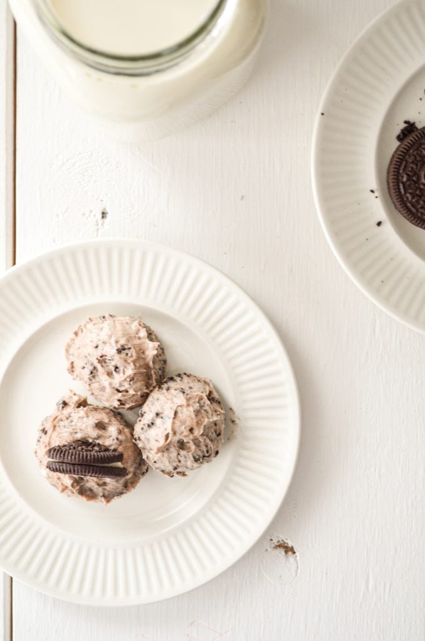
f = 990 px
Tell me how far into the scene the dark chocolate cookie piece near 85,470 sits, measured from the camera. In millimetres, please.
417 mm
Work out how far point 404,520 is from the camera's viewpoint. In millimetres, please.
460 mm
Less than 600 mm from the camera: is that where the oreo cookie half near 84,459 is?
yes
Depth of point 306,519 from the viewer (millimetres)?
462 mm
Check whether the distance from the camera to point 319,345 is below 610 mm.
yes
Length of the straight line joining the oreo cookie half near 84,459 and the dark chocolate cookie piece near 85,470 (millimetres)?
4 mm
